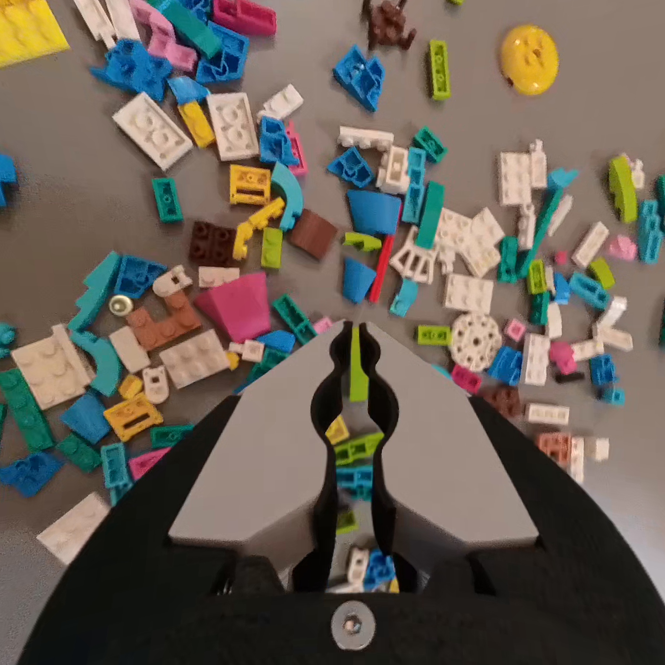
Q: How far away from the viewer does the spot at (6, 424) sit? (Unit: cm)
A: Maybe 15.3cm.
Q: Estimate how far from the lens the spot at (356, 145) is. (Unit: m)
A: About 0.178m.
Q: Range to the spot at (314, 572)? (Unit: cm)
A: 16.7cm or so.
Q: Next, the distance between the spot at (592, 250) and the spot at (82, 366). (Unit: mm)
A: They're about 240mm apart.
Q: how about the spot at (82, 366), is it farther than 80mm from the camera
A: Yes.
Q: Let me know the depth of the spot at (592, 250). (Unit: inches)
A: It's 7.7in away.
